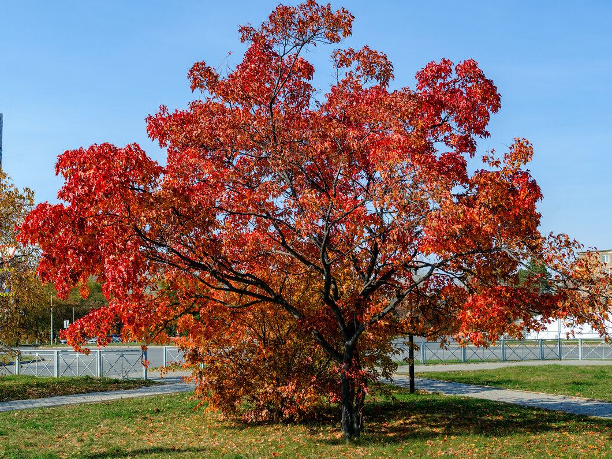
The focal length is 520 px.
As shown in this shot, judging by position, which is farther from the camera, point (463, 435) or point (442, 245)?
point (463, 435)

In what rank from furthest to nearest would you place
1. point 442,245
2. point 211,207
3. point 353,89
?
1. point 353,89
2. point 211,207
3. point 442,245

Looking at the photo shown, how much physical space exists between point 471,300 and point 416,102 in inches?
126

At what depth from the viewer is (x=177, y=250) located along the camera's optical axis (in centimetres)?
819

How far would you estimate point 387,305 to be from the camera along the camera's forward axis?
28.4 ft

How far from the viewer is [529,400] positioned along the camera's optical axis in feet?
40.4

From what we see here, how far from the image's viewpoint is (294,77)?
9375 millimetres

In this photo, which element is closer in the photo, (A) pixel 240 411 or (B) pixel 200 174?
(B) pixel 200 174

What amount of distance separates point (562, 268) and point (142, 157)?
5.67 metres

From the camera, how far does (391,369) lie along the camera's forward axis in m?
10.1

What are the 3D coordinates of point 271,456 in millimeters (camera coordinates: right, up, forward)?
(-504, -3269, 7430)

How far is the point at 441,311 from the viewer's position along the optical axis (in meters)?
8.88

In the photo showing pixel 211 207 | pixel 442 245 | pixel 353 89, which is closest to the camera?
pixel 442 245

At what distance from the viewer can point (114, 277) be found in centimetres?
651

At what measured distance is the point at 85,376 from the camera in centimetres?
1769

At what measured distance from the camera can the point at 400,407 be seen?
445 inches

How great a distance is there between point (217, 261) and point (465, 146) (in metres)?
4.55

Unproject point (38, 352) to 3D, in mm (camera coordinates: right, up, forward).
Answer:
(-11183, -5137, 21547)

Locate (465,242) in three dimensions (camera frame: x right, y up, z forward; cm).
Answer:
(206, -16, 669)

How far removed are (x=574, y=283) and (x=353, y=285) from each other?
3.51 m

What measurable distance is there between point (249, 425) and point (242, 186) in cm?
461

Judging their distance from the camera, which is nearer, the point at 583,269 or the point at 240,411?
the point at 583,269

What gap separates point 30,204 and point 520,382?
51.0 feet
